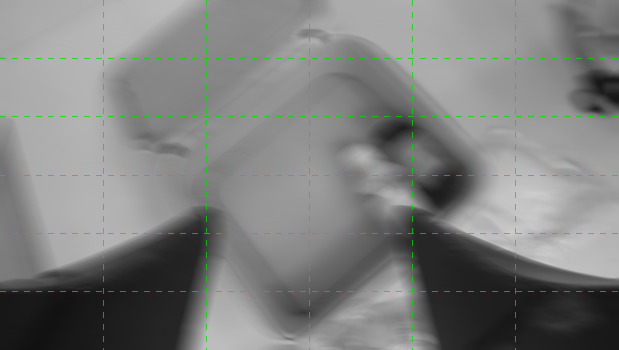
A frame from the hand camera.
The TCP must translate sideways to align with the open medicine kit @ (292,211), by 0.8 inches left.
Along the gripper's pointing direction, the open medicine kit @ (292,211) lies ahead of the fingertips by 4.8 inches.
